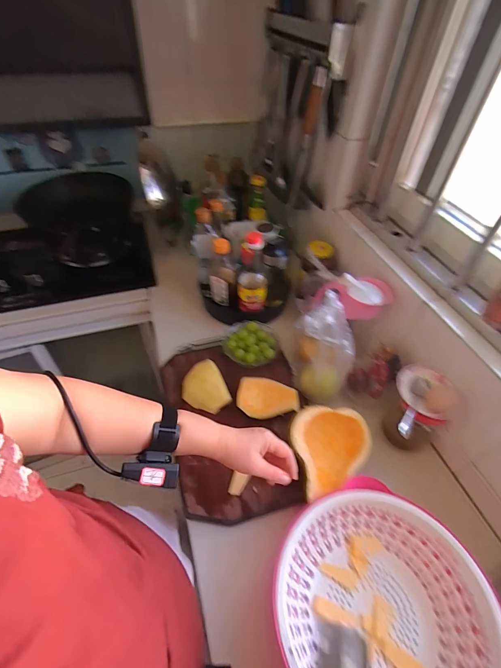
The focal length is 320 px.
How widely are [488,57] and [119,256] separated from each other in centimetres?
100.9

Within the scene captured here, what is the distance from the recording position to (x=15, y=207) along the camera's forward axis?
1038 mm

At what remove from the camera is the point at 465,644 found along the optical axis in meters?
0.422

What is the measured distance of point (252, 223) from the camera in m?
0.927

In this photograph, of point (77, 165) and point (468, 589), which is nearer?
point (468, 589)

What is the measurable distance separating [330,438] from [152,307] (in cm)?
66.7

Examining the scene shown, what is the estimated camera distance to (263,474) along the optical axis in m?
0.443

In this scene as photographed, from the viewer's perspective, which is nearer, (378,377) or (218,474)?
(218,474)

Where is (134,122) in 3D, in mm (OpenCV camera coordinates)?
(-375, -684, 1068)

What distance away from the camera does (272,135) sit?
97.1 cm

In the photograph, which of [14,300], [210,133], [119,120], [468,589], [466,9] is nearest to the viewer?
[468,589]

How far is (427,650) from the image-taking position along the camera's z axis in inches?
17.24

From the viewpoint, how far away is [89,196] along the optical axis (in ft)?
3.682

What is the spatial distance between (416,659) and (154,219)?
112.1 cm

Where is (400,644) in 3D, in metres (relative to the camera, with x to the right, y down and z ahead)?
(0.213, 0.443, 0.444)

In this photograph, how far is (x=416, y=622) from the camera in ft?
1.509

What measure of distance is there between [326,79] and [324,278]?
406mm

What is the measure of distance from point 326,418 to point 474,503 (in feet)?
0.991

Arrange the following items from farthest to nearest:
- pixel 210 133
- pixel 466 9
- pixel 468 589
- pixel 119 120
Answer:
pixel 210 133, pixel 119 120, pixel 466 9, pixel 468 589

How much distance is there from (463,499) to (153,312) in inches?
35.26

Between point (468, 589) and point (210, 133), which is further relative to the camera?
point (210, 133)

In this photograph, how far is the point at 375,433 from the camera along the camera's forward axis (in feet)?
2.211

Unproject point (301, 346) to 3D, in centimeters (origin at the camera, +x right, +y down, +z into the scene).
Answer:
(12.1, 3.0, 75.9)
